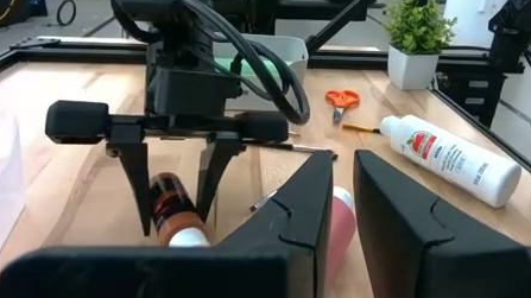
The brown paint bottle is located 20.3 cm from the end effector's fingertips.
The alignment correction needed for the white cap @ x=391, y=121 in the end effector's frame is 8.7 cm right and 12.8 cm down.
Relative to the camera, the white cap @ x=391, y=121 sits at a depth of 45.8 cm.
